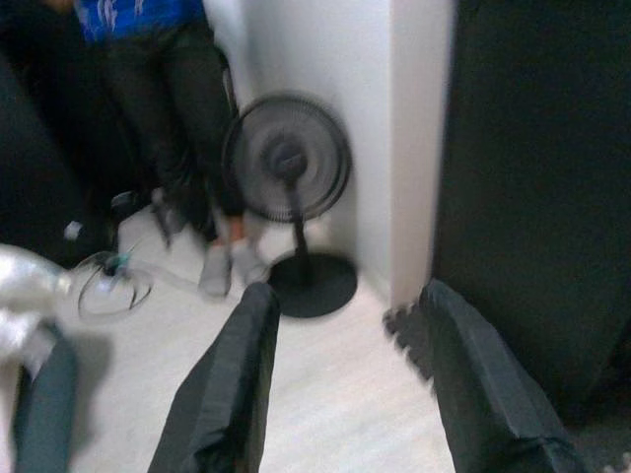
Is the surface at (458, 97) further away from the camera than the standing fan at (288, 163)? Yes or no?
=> no
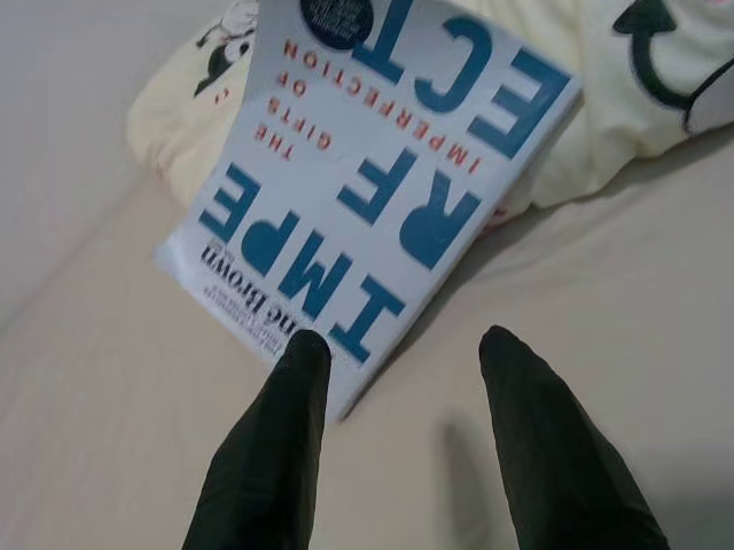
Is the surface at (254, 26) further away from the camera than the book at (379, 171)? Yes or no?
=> yes
